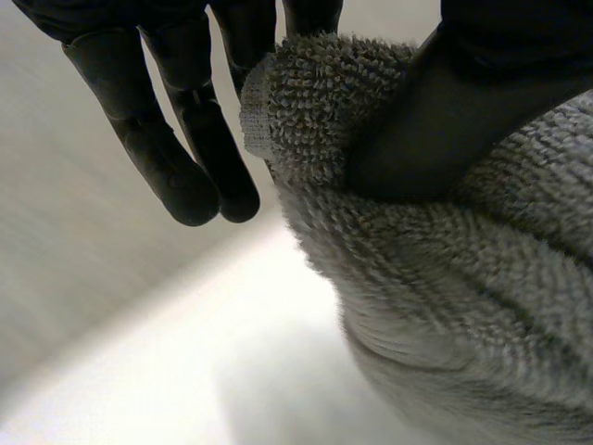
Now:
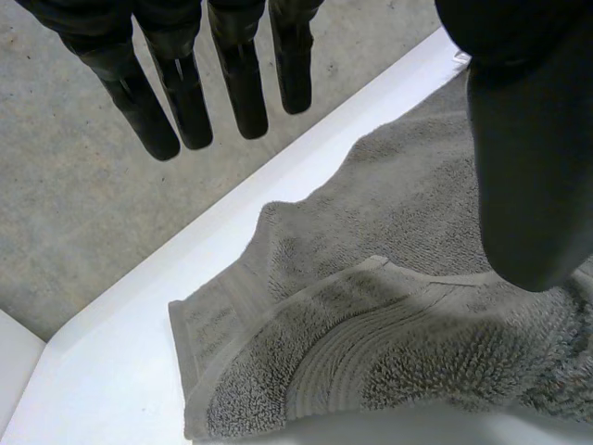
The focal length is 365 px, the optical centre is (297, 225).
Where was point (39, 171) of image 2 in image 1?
[11, 204]
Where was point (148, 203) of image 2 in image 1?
[145, 252]
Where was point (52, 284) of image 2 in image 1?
[7, 346]
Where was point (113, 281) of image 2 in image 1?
[88, 345]
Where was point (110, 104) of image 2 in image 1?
[114, 130]
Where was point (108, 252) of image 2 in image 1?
[87, 309]
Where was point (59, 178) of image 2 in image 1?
[37, 215]
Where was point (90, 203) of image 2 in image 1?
[72, 248]
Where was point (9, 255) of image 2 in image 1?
out of view
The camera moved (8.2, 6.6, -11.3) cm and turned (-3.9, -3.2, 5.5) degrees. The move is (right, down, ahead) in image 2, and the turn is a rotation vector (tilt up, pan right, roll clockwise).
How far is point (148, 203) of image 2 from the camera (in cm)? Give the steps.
Same point in image 1: (145, 252)
Lens distortion: small
Corrected for the turn = (145, 252) rotated by (3.9, 3.2, -5.5) degrees = (171, 240)
Shift in y = 240 - 203 = 37 px
Pixels from centre = 240 - 225 = 15 px
Depth = (focal length · move down - pixels from centre · move ahead) / shift = (365 · 6.6 - 15 · (-11.3)) / 37 = (2409 - (-169.5)) / 37 = 2578.5 / 37 = 69.7 cm
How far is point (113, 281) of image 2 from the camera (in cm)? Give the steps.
Same point in image 1: (88, 345)
Lens distortion: small
Corrected for the turn = (88, 345) rotated by (3.9, 3.2, -5.5) degrees = (129, 333)
Shift in y = 333 - 281 = 52 px
Pixels from centre = 333 - 225 = 108 px
Depth = (focal length · move down - pixels from centre · move ahead) / shift = (365 · 6.6 - 108 · (-11.3)) / 52 = (2409 - (-1220.4)) / 52 = 3629.4 / 52 = 69.8 cm
